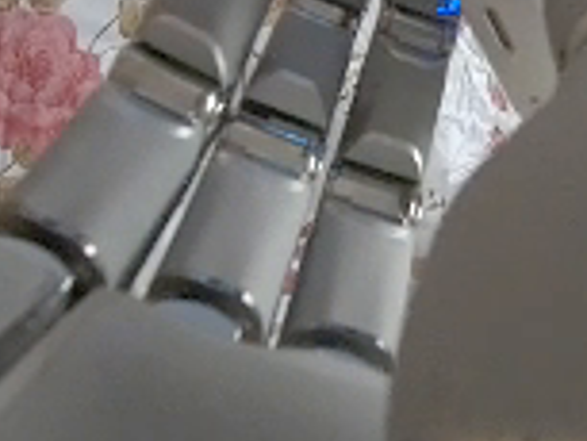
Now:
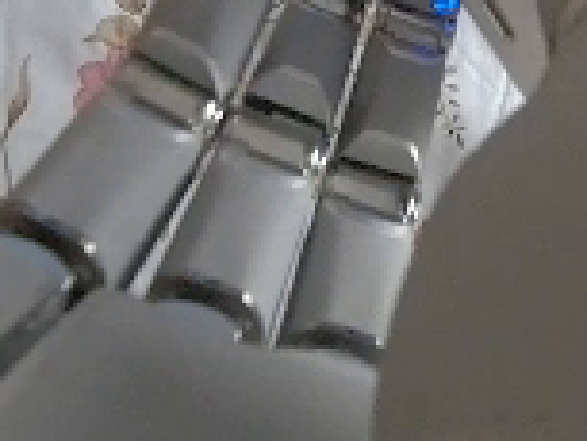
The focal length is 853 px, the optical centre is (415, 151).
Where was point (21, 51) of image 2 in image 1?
out of view
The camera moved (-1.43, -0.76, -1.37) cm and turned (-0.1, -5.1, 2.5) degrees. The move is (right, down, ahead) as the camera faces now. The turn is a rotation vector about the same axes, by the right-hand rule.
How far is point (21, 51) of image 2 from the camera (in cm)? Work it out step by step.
Same point in image 1: out of view, so can't triangulate
Estimated depth: about 47.7 cm
